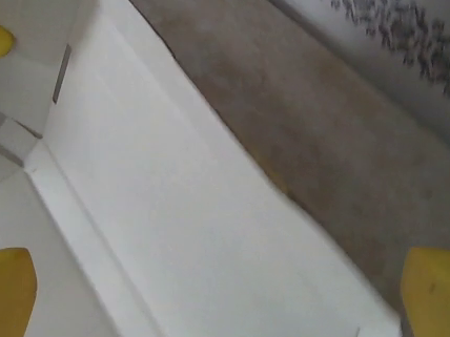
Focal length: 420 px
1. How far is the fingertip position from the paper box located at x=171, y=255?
approximately 14.8 cm
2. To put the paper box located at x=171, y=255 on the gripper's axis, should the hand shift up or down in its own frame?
down
